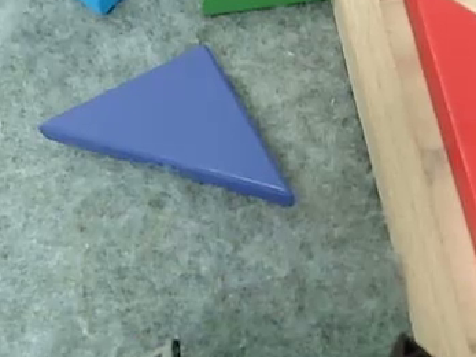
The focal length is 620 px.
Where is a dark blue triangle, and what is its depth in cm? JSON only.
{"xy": [176, 127], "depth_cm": 12.8}
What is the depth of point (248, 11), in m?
0.140
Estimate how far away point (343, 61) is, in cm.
13.8
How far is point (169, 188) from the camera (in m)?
0.129
